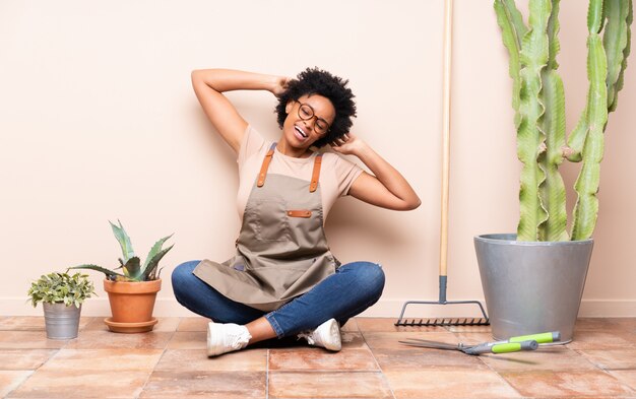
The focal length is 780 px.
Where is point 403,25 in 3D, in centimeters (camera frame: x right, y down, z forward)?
(32, -65, 291)

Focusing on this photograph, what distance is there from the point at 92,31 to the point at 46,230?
2.45ft

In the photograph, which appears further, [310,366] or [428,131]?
[428,131]

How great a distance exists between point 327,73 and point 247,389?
1.15 meters

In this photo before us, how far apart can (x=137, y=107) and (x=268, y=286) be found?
884mm

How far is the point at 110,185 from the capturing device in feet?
9.39

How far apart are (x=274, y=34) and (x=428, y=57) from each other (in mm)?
580

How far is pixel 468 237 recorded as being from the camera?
297cm

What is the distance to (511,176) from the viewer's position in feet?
9.75

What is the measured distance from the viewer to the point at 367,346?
2439 mm

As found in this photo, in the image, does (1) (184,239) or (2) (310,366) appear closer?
(2) (310,366)

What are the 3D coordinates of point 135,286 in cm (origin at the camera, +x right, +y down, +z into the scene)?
(-60, 29, 257)

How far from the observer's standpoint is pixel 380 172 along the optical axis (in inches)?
103

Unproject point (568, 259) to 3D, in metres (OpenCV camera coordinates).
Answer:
(0.80, 0.19, 2.48)

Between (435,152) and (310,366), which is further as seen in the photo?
(435,152)

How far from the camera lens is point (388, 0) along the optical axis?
2.90m

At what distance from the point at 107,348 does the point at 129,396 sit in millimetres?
547

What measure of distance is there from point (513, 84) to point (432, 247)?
2.20ft

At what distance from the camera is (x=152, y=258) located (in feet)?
8.53

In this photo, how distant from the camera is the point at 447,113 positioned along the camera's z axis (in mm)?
2840

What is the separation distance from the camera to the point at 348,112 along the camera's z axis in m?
2.61
